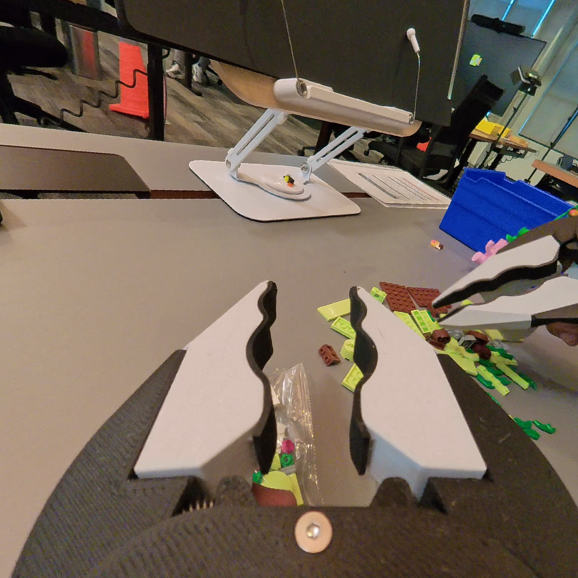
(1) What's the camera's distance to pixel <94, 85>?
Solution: The depth is 3058 mm.
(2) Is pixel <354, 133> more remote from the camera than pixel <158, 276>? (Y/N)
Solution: Y.
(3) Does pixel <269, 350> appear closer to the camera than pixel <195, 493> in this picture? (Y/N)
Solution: N.
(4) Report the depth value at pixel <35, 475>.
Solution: Looks like 141 mm.
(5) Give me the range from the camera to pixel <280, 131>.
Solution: 3691 mm from the camera.
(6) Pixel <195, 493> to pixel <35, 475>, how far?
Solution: They're about 130 mm apart.
